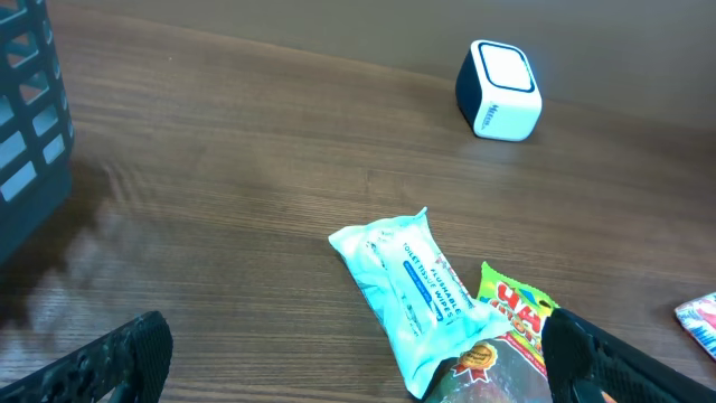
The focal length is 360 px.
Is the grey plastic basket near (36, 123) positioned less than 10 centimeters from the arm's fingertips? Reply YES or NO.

NO

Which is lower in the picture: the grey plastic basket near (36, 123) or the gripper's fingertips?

the gripper's fingertips

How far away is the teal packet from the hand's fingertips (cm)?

13.9 centimeters

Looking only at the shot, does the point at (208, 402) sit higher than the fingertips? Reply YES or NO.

NO

